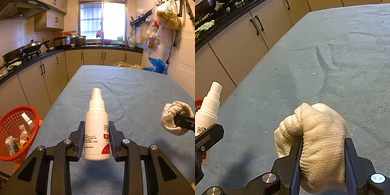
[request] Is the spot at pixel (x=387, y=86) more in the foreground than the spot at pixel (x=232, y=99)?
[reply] Yes
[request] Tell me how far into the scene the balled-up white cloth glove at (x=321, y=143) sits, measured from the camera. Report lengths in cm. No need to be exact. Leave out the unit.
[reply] 9
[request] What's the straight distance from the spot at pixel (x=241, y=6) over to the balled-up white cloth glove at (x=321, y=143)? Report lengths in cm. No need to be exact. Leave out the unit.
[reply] 129
